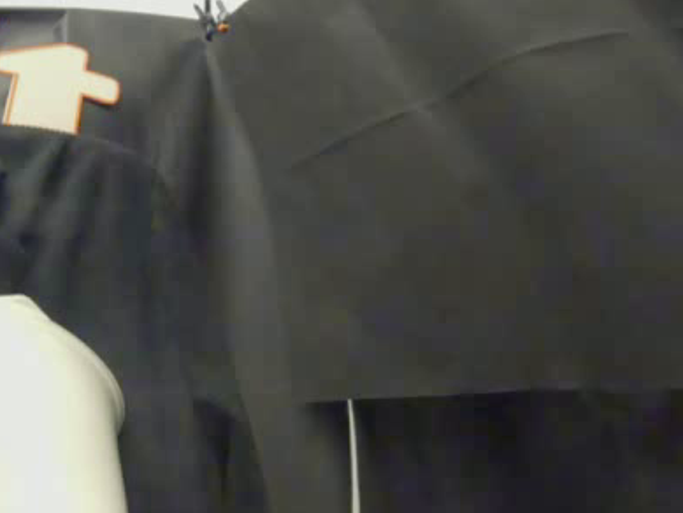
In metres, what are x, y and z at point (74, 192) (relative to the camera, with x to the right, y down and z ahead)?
(-0.115, -0.036, 0.233)

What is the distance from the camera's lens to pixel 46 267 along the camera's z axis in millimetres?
200

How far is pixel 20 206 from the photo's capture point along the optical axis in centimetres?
20.9

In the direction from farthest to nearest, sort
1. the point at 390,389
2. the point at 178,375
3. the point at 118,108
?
the point at 118,108
the point at 390,389
the point at 178,375

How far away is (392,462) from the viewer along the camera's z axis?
0.727m

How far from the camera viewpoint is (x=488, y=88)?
1.914 ft

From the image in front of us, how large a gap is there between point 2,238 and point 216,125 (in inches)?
28.71

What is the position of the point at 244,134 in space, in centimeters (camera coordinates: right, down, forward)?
(-13.1, -21.5, 85.4)

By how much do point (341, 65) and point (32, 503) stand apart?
2.364ft

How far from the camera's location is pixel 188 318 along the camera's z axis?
240 mm

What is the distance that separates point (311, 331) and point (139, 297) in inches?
20.85

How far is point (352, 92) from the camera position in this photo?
27.88 inches

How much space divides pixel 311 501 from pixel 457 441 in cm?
23.0

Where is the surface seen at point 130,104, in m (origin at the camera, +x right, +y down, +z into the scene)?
(-0.289, -0.276, 0.800)

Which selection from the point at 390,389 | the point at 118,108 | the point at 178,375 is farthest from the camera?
the point at 118,108

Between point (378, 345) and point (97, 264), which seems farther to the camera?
point (378, 345)

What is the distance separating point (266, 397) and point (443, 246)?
1.165 ft

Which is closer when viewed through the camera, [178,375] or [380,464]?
[178,375]

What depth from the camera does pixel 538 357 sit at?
541mm

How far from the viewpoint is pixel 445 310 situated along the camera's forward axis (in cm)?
61.4

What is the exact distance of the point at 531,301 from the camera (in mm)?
551

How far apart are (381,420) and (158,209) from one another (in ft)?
1.871

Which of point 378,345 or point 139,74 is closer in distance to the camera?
point 378,345
